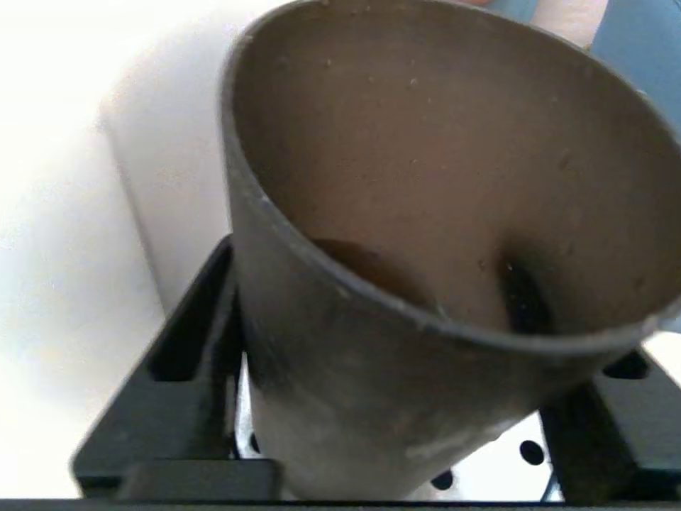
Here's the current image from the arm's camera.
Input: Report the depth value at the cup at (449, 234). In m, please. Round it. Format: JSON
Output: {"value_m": 0.17}
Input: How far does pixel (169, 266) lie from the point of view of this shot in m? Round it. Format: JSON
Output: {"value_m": 0.11}
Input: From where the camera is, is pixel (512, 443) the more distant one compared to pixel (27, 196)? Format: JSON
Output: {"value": true}
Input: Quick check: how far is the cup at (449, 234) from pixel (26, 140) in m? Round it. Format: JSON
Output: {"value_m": 0.13}
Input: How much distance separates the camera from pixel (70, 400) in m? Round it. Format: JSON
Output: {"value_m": 0.11}
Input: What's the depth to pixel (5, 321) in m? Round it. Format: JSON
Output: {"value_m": 0.08}
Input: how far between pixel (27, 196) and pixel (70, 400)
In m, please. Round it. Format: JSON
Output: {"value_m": 0.06}
